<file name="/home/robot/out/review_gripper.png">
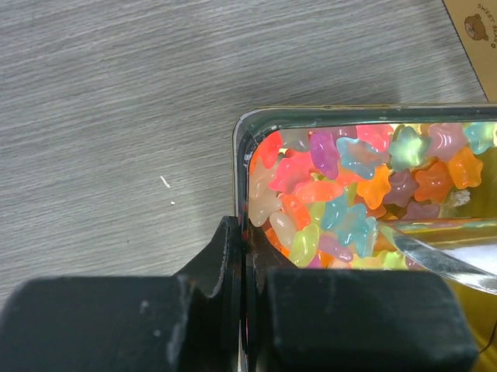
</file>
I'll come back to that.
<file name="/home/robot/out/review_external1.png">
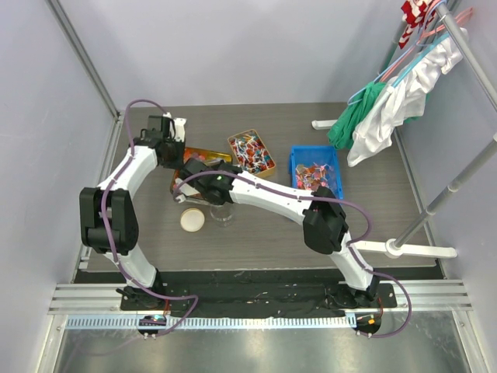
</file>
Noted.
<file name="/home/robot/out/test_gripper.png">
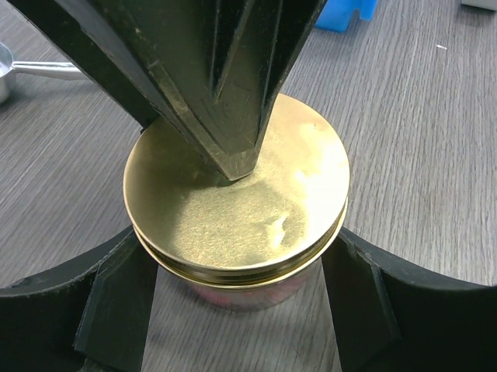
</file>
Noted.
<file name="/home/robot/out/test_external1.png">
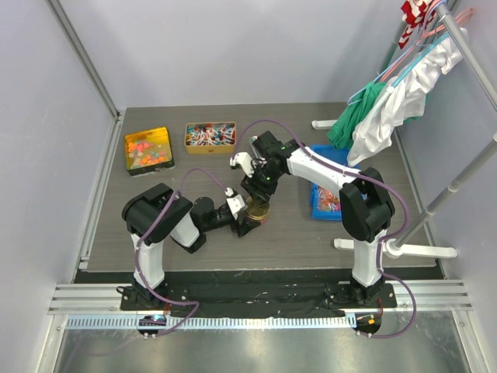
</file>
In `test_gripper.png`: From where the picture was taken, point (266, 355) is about 0.138 m away.
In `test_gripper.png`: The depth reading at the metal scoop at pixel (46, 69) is 0.210 m.
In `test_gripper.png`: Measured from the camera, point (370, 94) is 0.216 m away.
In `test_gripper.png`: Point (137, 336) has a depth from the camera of 0.108 m.
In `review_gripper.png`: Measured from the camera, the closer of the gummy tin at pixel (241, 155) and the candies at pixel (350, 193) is the gummy tin.
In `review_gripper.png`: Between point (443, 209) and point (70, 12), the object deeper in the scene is point (70, 12).
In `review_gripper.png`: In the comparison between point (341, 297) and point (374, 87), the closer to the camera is point (341, 297).
